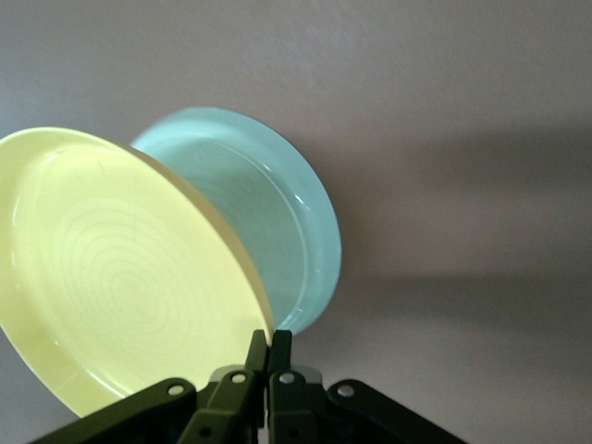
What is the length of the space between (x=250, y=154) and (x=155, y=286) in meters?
0.093

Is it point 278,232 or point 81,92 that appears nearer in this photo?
point 278,232

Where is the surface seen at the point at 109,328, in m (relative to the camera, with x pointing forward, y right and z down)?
(0.207, -0.110, 0.061)

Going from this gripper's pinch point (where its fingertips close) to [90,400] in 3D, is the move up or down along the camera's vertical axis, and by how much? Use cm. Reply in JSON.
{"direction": "down", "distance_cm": 4.7}

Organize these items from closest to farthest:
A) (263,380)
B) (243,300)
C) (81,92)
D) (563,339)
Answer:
(263,380), (243,300), (563,339), (81,92)

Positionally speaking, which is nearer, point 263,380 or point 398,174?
point 263,380

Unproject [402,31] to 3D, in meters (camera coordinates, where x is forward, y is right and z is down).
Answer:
(0.180, 0.053, -0.097)

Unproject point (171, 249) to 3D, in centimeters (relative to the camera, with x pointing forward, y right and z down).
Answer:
(17.0, -6.0, 1.2)

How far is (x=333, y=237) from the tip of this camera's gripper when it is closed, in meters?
0.084

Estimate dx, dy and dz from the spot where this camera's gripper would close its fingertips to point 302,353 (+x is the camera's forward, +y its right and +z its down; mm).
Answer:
(106, 14, 39)

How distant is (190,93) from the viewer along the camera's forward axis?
231 millimetres

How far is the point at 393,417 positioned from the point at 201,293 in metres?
0.107

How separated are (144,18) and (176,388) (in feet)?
0.731

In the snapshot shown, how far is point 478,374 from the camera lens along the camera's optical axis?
0.227 metres

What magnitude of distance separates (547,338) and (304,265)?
0.482ft

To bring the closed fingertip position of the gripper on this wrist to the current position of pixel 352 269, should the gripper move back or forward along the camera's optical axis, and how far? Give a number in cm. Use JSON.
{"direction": "forward", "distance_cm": 6.9}

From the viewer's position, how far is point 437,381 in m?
0.239

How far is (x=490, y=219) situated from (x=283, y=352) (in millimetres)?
135

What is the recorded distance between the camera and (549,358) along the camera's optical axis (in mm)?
208

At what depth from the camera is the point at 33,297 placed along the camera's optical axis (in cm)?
21.1

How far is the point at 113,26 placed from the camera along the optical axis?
9.23 inches

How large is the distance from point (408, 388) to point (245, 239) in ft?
0.504

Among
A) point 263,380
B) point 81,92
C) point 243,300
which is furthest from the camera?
point 81,92

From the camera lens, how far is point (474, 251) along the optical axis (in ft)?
0.665

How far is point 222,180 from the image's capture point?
0.224m

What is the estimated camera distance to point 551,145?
17.4 centimetres

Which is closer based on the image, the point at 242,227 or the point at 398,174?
the point at 398,174
